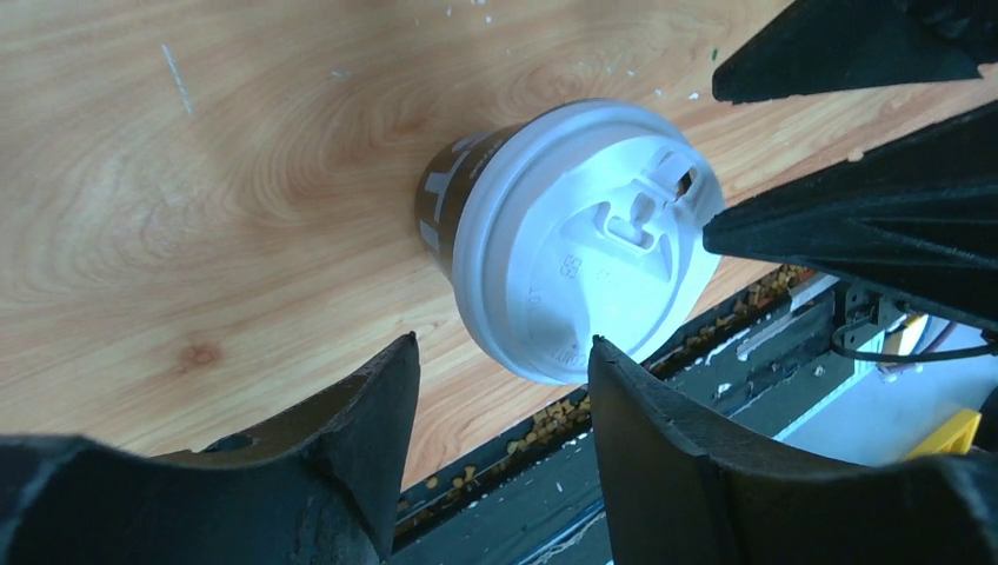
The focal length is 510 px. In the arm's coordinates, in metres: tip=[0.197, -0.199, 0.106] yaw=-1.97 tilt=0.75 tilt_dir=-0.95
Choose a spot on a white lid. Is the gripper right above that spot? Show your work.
White lid: pixel (584, 264)
Where the gripper would land: (503, 347)
Error right in the image ≈ 0.022 m
Error up in the image ≈ 0.025 m
Image right, in the arm's axes = (cos(yaw), sin(yaw)) = (cos(-1.97), sin(-1.97)) = (-0.389, -0.921)
Image up, in the arm's axes = (-sin(yaw), cos(yaw)) = (0.921, -0.389)
Move = error right × image right + error up × image up = 0.022 × (-0.389, -0.921) + 0.025 × (0.921, -0.389) = (0.014, -0.030) m
Goal = tip + move = (0.197, -0.199) + (0.014, -0.030) = (0.211, -0.229) m
Length of the move = √(0.014² + (-0.030)²) = 0.033 m
Lined up (within 0.02 m)? 0.033 ≥ 0.02, so no
